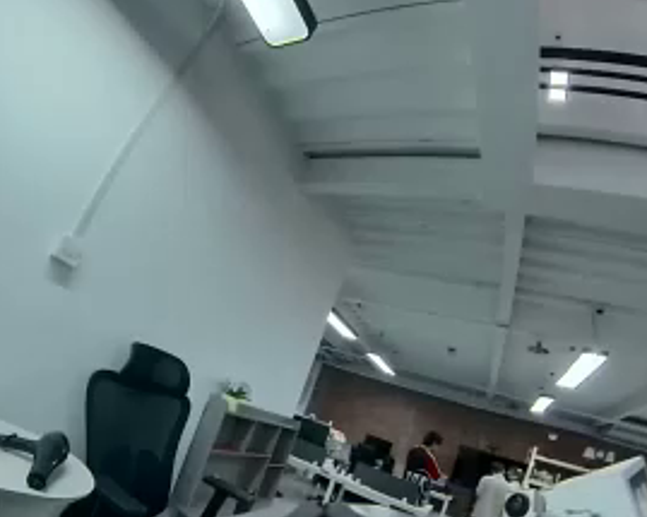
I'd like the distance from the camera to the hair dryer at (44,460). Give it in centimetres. Roughly 64.2 centimetres
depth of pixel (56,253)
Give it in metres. Roughly 1.100 metres
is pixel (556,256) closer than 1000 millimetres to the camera No
